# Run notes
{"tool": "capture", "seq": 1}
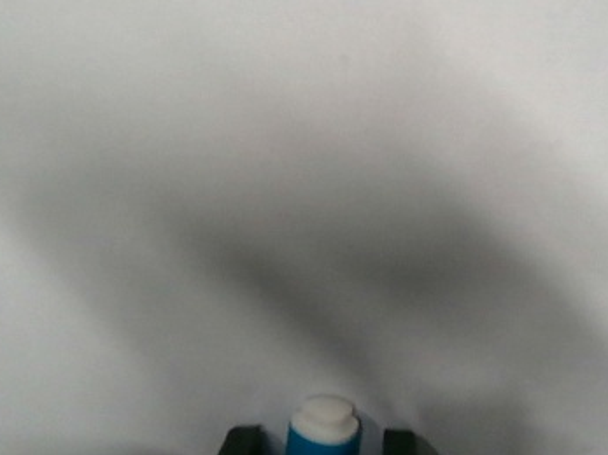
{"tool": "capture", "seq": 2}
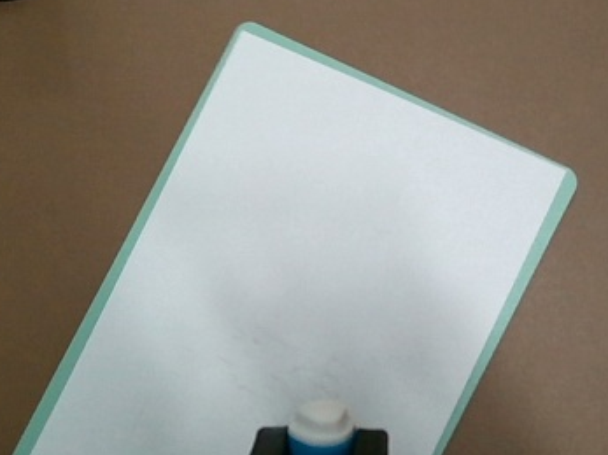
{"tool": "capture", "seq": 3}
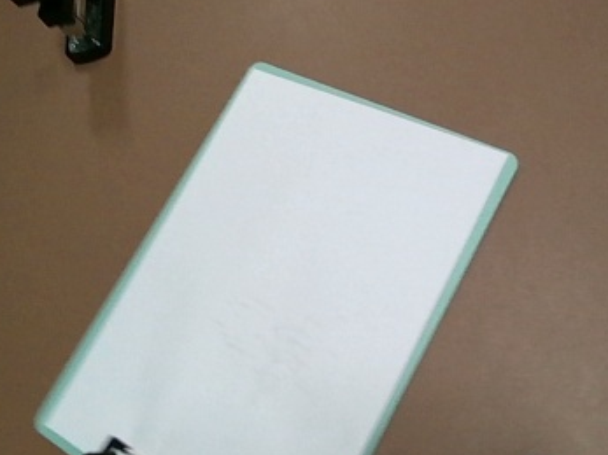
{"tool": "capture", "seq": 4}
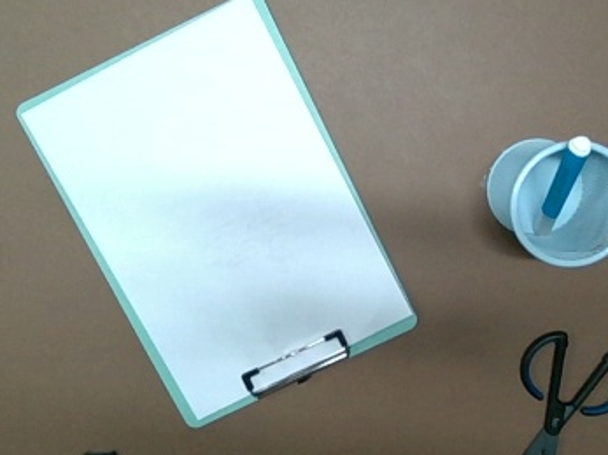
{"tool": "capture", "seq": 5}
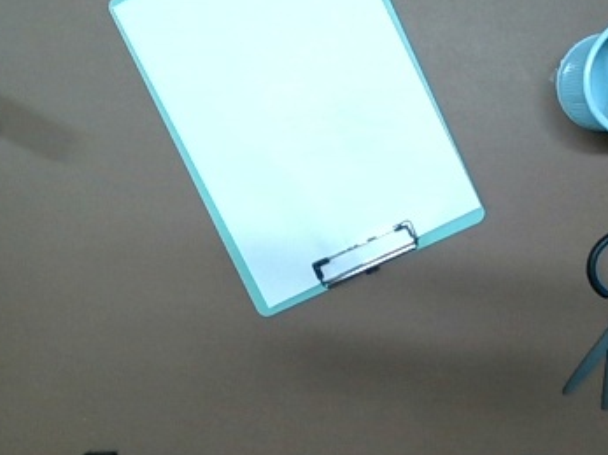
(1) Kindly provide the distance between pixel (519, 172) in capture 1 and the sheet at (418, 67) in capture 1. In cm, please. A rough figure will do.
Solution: roughly 3 cm
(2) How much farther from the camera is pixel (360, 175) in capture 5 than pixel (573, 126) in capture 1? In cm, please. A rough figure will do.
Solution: 45 cm
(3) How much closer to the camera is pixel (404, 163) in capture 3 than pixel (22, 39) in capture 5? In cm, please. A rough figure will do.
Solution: 17 cm
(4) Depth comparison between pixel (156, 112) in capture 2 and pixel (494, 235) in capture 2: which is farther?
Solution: pixel (156, 112) in capture 2
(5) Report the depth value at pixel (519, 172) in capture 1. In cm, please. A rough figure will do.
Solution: roughly 15 cm
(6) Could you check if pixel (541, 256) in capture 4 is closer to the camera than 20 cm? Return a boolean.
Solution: false
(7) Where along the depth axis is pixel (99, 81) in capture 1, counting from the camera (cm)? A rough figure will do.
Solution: roughly 16 cm
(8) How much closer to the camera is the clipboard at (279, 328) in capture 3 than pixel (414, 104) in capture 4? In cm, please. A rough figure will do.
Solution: 11 cm
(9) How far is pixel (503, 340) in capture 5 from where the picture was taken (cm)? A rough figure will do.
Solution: roughly 59 cm
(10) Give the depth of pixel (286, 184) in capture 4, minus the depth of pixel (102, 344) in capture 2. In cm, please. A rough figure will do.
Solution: 15 cm
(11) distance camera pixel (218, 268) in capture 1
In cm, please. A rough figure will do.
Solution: roughly 16 cm
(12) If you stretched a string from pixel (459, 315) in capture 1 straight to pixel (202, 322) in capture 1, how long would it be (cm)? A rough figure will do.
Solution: roughly 6 cm
